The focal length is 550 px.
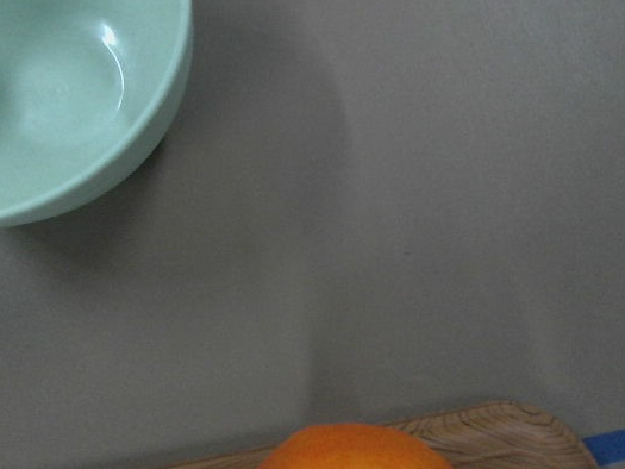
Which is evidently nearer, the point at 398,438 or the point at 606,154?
the point at 398,438

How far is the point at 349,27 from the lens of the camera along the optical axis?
0.227 meters

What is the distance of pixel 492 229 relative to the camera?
0.208m

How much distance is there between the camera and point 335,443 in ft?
0.487

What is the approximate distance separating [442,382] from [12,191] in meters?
0.169

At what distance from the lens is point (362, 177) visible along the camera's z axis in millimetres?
215

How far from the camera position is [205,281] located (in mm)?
209

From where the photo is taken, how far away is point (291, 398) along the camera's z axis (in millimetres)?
199

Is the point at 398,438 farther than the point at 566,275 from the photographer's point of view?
No

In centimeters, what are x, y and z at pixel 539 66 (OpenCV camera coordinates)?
(9.2, -6.8, 22.1)

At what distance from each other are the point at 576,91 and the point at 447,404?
133 millimetres

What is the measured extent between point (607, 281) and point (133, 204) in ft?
0.593

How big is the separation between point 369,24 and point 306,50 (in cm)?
2.9

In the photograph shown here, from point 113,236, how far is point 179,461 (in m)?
0.086

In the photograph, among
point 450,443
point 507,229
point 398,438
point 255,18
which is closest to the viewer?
point 398,438

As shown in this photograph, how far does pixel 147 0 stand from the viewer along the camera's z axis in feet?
0.661

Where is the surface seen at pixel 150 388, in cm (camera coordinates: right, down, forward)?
(-5.8, 5.5, 20.2)

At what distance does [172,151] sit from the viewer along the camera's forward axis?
0.720ft

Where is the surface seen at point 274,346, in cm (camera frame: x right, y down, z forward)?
(-1.4, 4.1, 20.3)

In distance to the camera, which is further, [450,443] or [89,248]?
[89,248]

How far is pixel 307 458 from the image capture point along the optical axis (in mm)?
145

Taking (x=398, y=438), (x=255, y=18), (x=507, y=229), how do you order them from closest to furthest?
(x=398, y=438) → (x=507, y=229) → (x=255, y=18)

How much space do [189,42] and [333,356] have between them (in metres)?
0.118
